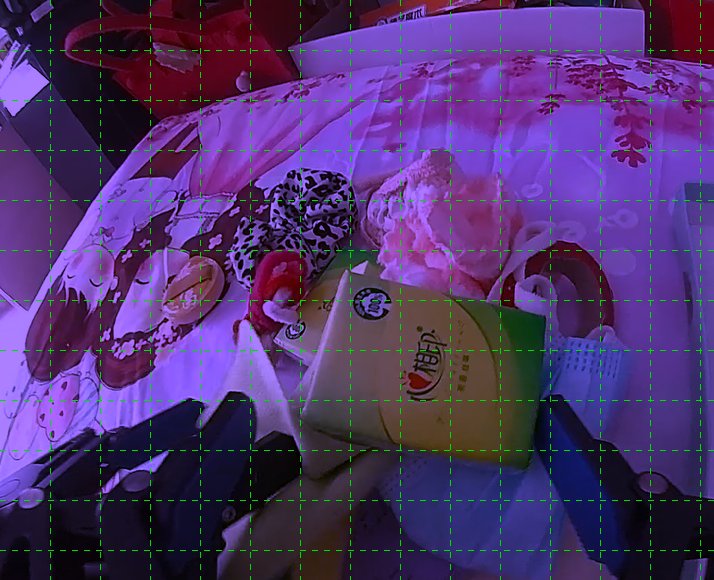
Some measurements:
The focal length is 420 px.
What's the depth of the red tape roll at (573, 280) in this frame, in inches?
6.6 inches
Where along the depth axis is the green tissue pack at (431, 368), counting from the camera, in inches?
4.3 inches
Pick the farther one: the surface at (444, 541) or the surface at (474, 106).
the surface at (474, 106)
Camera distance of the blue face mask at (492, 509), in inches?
4.3 inches
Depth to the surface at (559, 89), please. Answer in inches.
10.7 inches
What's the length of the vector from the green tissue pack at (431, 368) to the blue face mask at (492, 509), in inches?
2.0 inches
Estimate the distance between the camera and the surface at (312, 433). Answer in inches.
4.6 inches
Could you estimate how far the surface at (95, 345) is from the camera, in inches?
11.6 inches
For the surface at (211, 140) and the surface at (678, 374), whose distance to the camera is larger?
the surface at (211, 140)
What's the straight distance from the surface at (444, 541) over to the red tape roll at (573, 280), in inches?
4.8 inches
